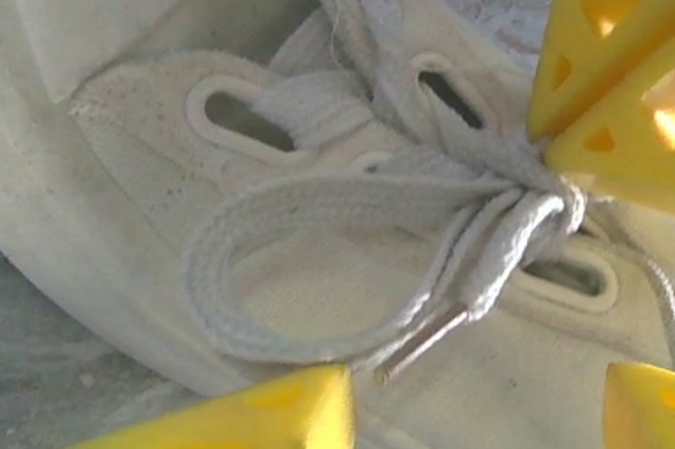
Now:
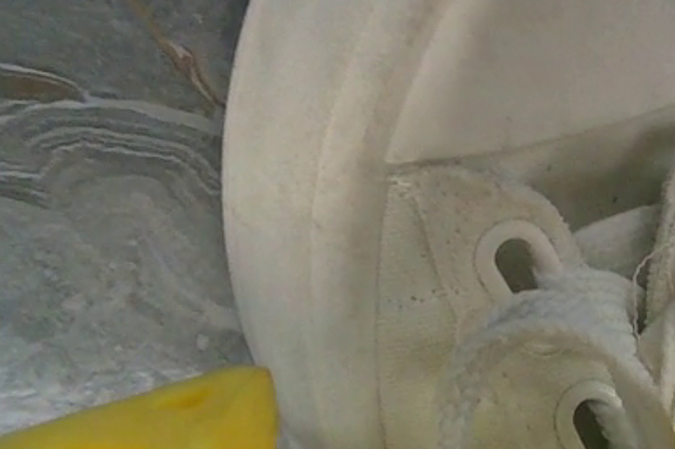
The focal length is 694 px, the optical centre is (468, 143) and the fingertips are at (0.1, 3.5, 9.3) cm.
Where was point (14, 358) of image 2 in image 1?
out of view
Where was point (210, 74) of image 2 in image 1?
out of view
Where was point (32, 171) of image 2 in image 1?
out of view
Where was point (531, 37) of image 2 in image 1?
out of view
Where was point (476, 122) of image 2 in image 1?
[100, 23]
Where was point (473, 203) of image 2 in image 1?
[153, 88]
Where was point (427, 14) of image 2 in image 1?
out of view
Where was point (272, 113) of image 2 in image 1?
out of view
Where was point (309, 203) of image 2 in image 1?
[30, 181]
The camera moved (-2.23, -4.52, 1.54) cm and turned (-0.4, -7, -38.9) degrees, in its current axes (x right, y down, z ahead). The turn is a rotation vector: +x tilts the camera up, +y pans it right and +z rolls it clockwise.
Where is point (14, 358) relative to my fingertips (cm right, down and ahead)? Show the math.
Match in image 1: out of view, so can't triangulate
Depth ≈ 11.8 cm
Right of the camera = (x - centre x) × depth / focal length = (14 - 468) × 11.8 / 694 = -7.7 cm
Down from the camera = (y - centre y) × depth / focal length = (358 - 143) × 11.8 / 694 = 3.7 cm
Offset = (right, down, depth) - fingertips = (-7.7, 3.7, 11.8) - (0.1, 3.5, 9.3) = (-7.8, 0.2, 2.5) cm
Between the fingers? no
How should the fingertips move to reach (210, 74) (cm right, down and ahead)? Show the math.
Match in image 1: out of view, so can't triangulate
Depth ≈ 12.6 cm
Right of the camera = (x - centre x) × depth / focal length = (210 - 468) × 12.6 / 694 = -4.7 cm
Down from the camera = (y - centre y) × depth / focal length = (74 - 143) × 12.6 / 694 = -1.3 cm
Offset = (right, down, depth) - fingertips = (-4.7, -1.3, 12.6) - (0.1, 3.5, 9.3) = (-4.8, -4.8, 3.3) cm
Between the fingers? no
